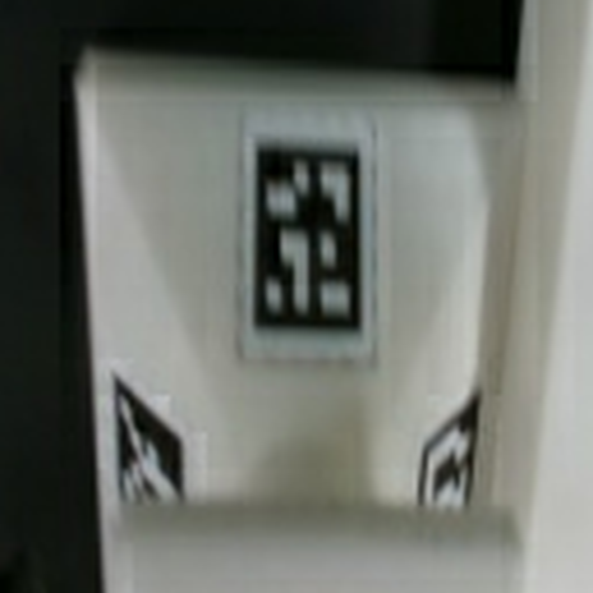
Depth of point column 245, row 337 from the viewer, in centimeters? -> 14.2 cm
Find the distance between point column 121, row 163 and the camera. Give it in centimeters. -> 13.6 cm
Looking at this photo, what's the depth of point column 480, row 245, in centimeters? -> 14.1 cm
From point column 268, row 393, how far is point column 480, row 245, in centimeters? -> 4.5 cm
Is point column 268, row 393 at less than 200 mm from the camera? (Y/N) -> Y
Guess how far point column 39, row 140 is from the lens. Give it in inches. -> 5.9 in
